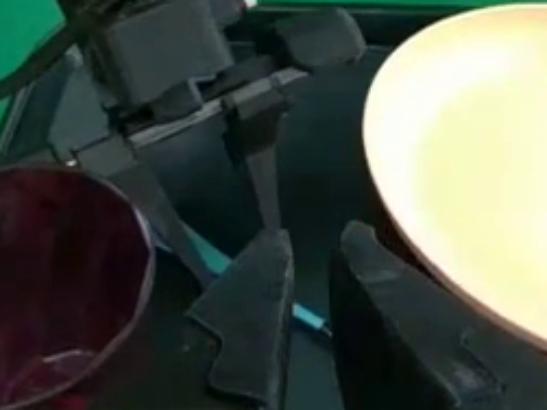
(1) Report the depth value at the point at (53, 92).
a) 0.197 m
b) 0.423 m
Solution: b)
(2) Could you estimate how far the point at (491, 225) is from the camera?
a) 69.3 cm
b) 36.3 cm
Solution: b)
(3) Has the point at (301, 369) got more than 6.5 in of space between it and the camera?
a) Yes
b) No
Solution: a)
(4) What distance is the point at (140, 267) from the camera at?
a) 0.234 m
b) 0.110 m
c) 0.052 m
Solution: a)
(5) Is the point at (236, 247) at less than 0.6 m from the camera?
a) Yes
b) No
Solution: a)
